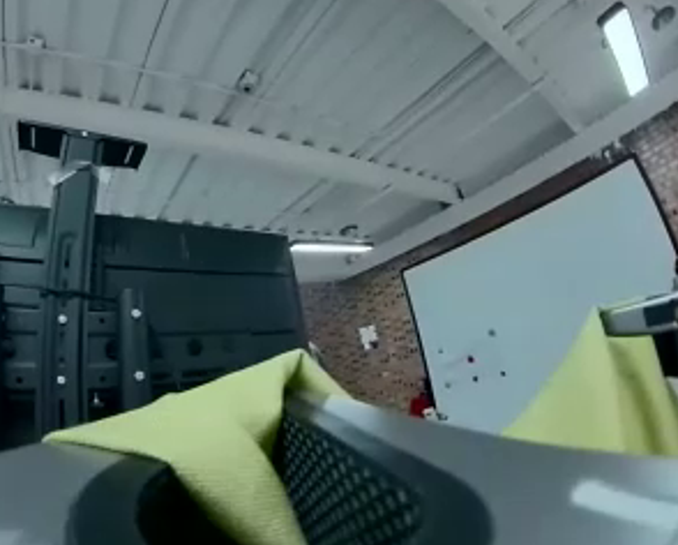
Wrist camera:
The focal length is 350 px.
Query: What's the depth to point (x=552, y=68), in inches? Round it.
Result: around 91in
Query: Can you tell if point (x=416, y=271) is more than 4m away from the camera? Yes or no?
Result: no
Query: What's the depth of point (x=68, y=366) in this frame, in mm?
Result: around 403mm
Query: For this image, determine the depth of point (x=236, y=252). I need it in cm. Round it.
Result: around 79cm
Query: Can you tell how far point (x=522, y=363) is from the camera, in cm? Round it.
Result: around 144cm
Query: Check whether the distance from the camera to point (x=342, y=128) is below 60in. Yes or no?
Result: no
